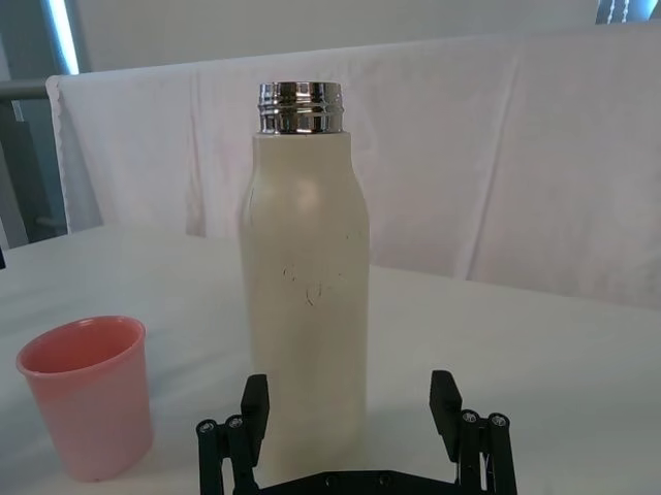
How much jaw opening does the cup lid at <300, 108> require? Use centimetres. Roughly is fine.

2cm, roughly.

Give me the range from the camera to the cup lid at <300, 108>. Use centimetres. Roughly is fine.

Around 16cm.

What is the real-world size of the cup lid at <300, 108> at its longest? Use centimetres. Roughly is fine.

3cm, roughly.

